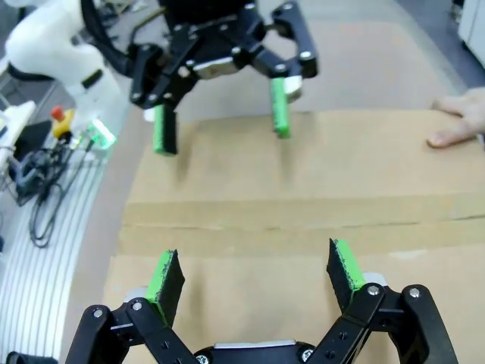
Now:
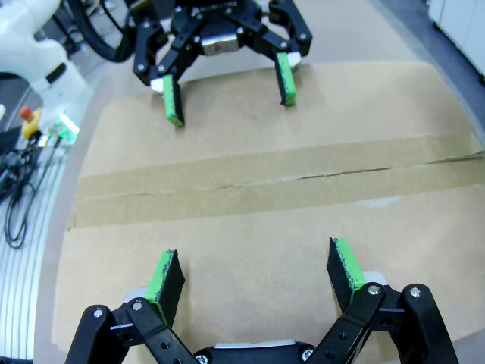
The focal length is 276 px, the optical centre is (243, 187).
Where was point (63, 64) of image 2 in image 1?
[100, 71]
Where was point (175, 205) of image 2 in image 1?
[225, 245]
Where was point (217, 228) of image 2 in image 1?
[265, 270]
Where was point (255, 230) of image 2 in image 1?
[299, 275]
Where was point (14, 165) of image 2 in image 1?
[42, 164]
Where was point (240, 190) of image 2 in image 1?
[287, 236]
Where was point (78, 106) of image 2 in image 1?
[112, 112]
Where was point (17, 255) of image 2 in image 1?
[41, 254]
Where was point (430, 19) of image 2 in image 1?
[459, 38]
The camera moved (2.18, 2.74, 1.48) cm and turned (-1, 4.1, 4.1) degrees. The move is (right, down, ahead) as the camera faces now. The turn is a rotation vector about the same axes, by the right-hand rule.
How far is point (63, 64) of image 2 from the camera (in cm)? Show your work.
Match in image 1: (100, 71)
Lens distortion: too large to triangulate
Depth: about 46.9 cm
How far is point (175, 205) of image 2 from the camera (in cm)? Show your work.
Match in image 1: (225, 245)
Lens distortion: small
Without the rotation = (225, 245) rotated by (1, -4.1, -4.1) degrees = (209, 242)
Shift in y = 242 - 205 = 37 px
Pixels from centre = 242 - 187 = 55 px
Depth = (focal length * move down - pixels from centre * move ahead) / shift = (276 * 2.74 - 55 * 1.48) / 37 = (756.24 - 81.4) / 37 = 674.84 / 37 = 18.2 cm
